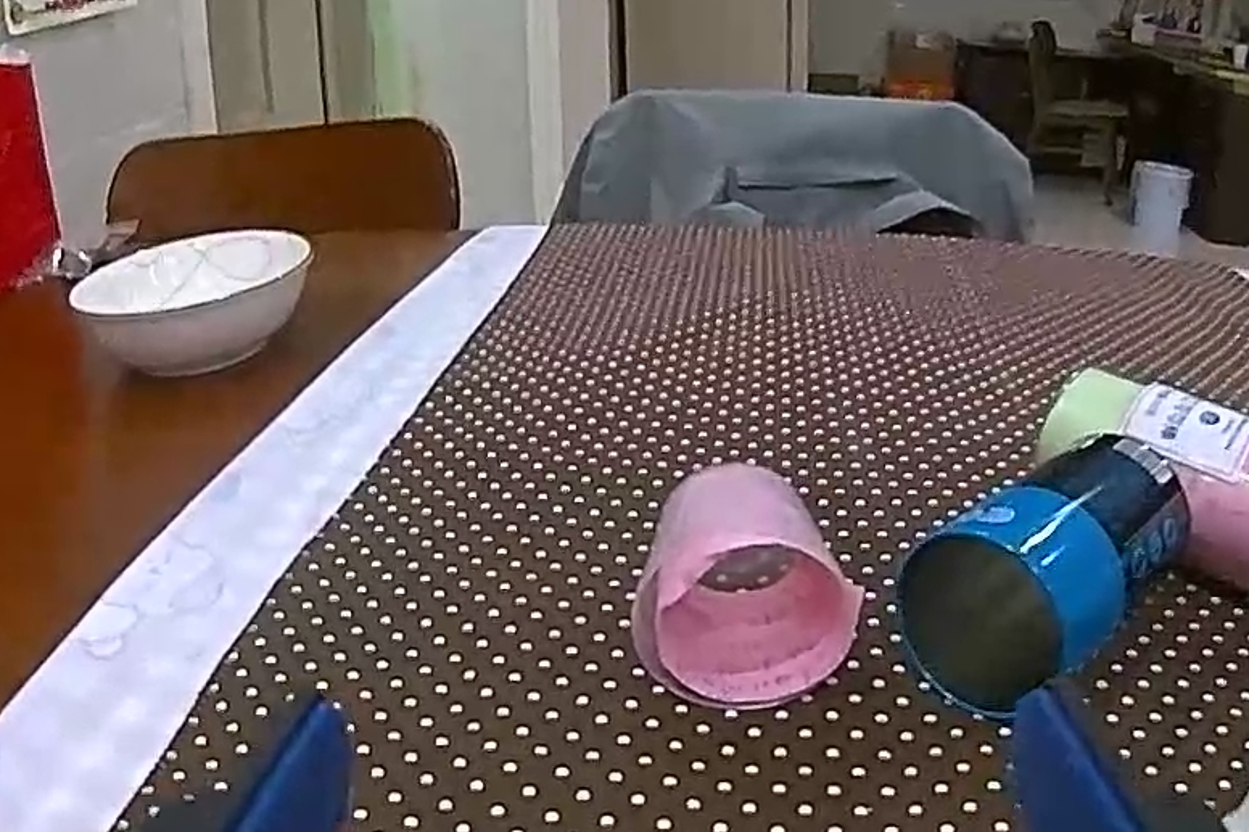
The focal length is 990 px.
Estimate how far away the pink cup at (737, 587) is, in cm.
31.1
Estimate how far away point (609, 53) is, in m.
3.573
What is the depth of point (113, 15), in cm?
115.5
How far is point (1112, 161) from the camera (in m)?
4.122
